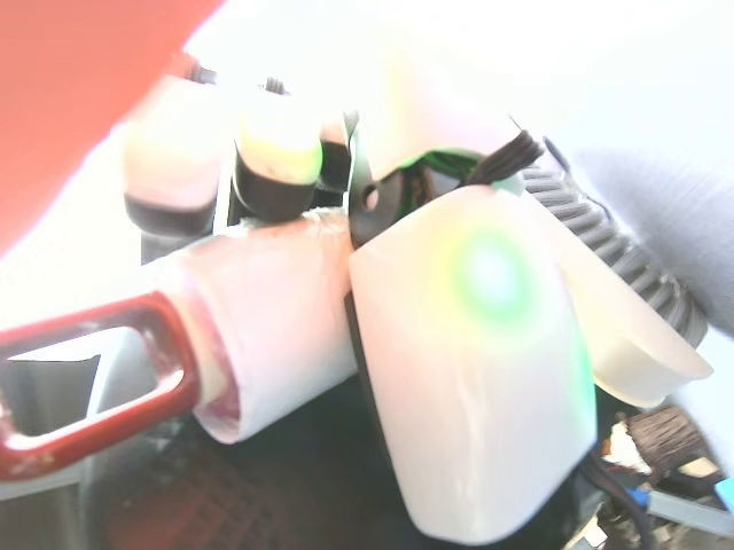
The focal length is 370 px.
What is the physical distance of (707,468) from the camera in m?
0.333
